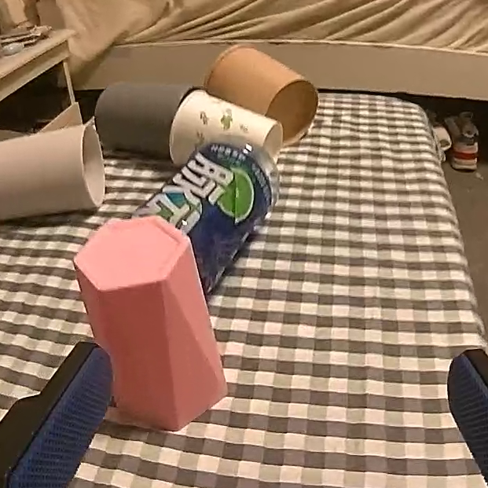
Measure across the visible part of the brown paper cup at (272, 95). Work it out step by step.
Real span ≈ 11.3 cm
Opposite edges: (216, 59), (311, 121)
Span in the image = √((311 − 216)² + (121 − 59)²) = 113 px
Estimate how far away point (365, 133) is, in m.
0.490
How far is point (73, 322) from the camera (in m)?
0.288
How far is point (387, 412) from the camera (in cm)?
23.2
